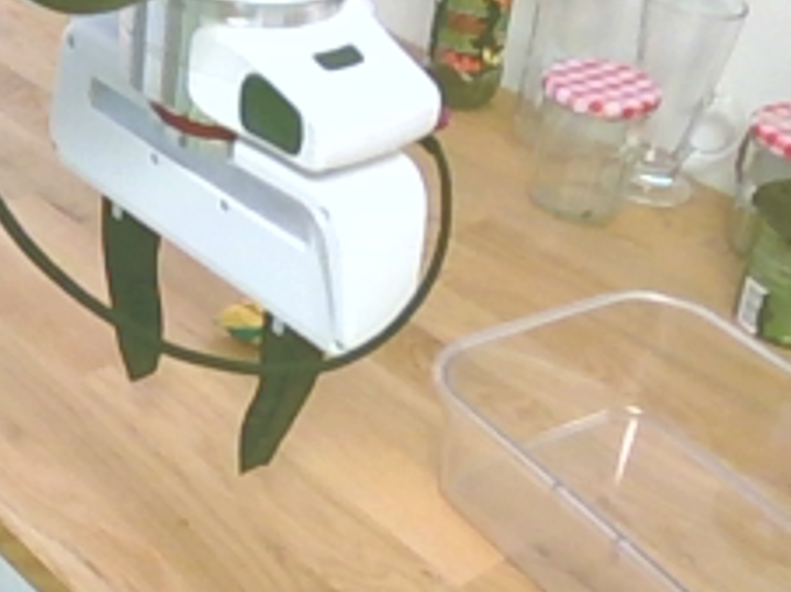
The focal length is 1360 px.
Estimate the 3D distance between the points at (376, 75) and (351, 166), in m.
0.038
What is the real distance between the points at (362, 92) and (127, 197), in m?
0.147
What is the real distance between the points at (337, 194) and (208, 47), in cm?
7.1
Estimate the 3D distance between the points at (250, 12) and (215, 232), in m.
0.103
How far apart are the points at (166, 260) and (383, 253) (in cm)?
15.8
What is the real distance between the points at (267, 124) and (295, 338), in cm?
10.0
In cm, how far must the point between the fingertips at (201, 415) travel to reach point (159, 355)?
4.2
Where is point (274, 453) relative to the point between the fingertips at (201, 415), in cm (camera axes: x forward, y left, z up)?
-2.6, -3.6, -1.8
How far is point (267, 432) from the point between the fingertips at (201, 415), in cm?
5.8
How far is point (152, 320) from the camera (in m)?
0.658
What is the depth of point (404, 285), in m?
0.536
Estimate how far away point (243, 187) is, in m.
0.547
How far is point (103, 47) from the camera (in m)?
0.576
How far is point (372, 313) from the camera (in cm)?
52.9
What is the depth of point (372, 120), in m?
0.491
